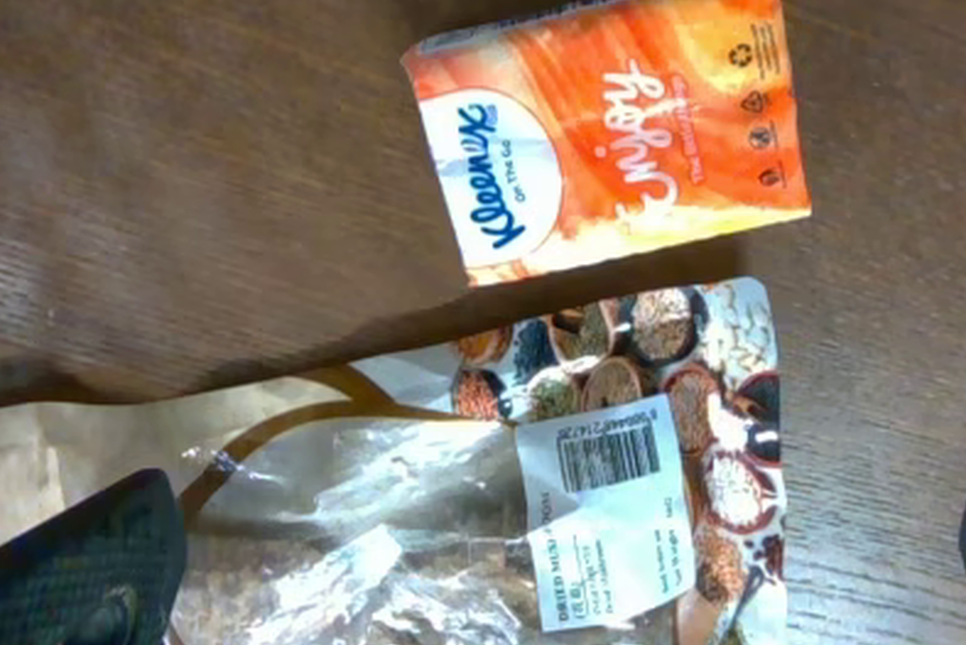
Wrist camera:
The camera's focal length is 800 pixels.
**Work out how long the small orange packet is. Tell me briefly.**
Around 0.072 metres, longest side.

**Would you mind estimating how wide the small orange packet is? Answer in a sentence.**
It measures about 0.051 metres.

